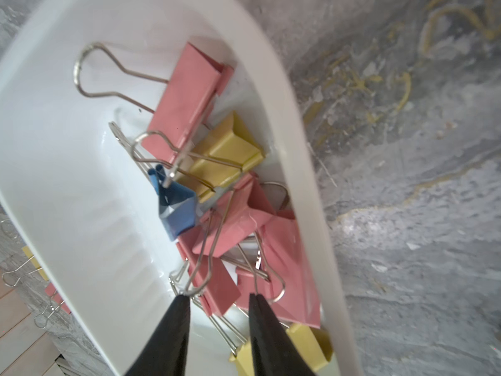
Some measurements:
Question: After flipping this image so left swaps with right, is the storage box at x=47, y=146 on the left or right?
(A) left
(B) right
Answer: B

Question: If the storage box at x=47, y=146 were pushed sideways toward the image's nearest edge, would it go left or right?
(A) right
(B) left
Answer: B

